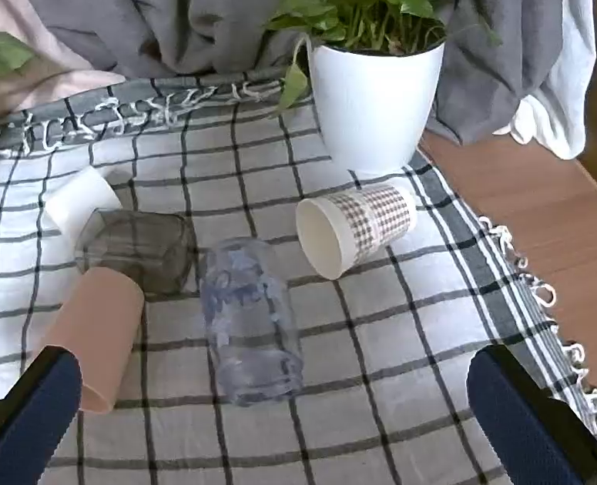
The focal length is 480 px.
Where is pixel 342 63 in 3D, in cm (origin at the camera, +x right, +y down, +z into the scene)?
(4.1, -16.1, 40.8)

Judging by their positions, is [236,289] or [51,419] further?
[236,289]

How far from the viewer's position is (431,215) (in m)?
0.472

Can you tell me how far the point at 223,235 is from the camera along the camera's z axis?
1.535ft

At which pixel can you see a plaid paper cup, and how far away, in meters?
(356,223), 0.392 meters

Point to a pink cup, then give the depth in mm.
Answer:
(102, 331), 333 mm

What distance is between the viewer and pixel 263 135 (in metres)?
0.567

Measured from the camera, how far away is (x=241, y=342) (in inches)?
12.69

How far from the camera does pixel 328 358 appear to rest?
37.6 centimetres

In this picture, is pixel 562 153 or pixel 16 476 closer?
pixel 16 476

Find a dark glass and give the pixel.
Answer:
(139, 250)

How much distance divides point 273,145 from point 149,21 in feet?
0.722

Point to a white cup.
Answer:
(82, 200)

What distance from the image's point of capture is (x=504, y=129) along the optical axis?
1.840ft

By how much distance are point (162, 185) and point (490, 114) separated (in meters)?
0.391

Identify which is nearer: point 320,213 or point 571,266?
point 320,213

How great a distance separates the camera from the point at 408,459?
0.317 meters

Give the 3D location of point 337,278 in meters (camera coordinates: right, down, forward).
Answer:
(0.036, 0.032, 0.429)

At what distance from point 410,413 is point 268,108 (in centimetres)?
41.3

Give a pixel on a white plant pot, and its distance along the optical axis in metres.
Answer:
(374, 108), 0.442 metres

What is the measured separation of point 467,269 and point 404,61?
0.655ft

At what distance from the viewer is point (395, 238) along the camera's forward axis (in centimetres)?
43.0
